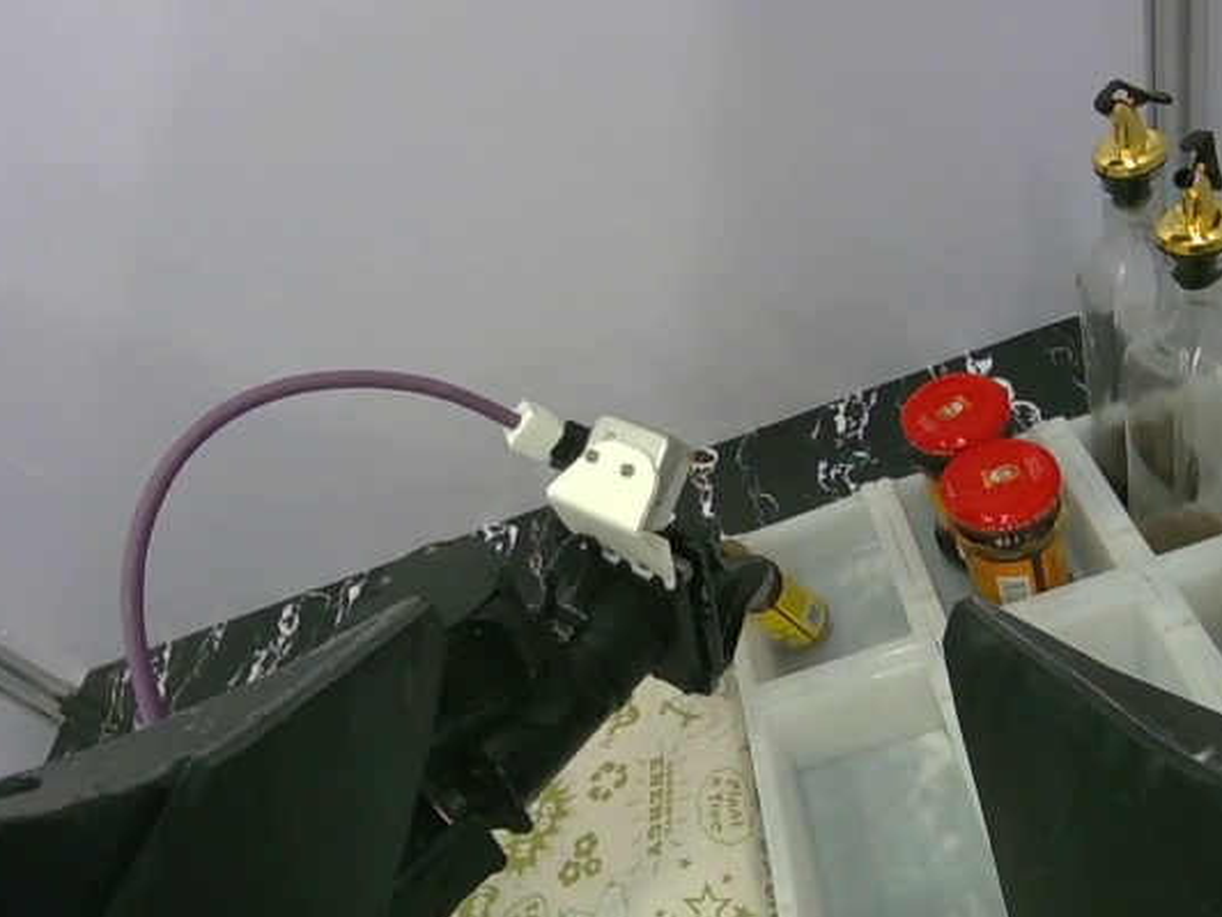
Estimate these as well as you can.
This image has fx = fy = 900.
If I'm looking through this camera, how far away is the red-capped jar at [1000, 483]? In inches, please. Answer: around 19.9 inches
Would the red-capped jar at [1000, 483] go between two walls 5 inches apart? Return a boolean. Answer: true
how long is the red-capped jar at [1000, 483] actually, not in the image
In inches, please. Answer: around 3.7 inches
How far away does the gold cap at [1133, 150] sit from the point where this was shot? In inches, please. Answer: around 17.6 inches
